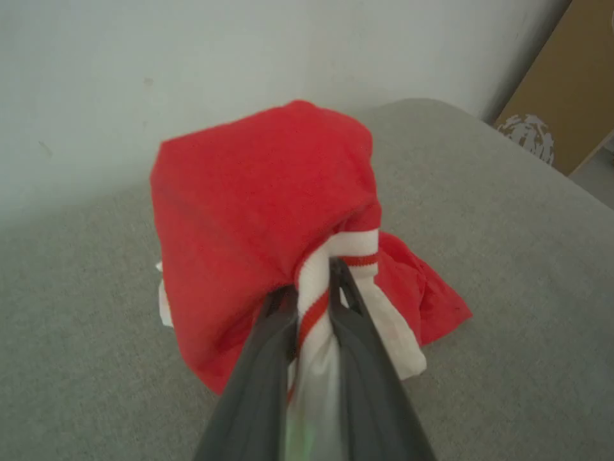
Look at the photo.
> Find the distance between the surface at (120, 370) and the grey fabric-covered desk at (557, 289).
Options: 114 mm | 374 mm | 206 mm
374 mm
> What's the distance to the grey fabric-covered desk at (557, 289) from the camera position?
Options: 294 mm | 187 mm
294 mm
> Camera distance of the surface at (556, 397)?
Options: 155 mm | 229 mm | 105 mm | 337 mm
229 mm
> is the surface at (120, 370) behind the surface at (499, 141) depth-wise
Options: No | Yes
No
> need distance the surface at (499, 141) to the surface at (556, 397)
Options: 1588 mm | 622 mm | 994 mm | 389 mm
389 mm
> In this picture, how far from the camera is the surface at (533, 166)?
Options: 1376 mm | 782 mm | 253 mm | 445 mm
445 mm
